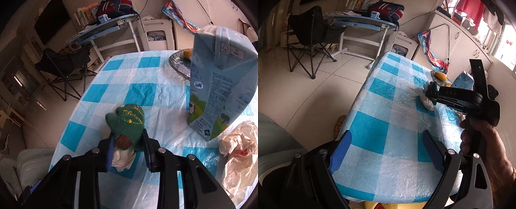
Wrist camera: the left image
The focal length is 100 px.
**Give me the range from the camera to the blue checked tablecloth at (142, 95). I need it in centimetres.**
Roughly 17.5 centimetres from the viewpoint.

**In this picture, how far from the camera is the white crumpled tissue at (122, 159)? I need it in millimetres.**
Roughly 105 millimetres.

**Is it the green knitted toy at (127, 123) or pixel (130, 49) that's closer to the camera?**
The green knitted toy at (127, 123) is nearer.

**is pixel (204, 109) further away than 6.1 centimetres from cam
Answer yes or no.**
Yes.

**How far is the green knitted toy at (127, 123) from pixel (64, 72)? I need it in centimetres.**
89.4 centimetres or so.

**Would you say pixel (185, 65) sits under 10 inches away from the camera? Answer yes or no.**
Yes.

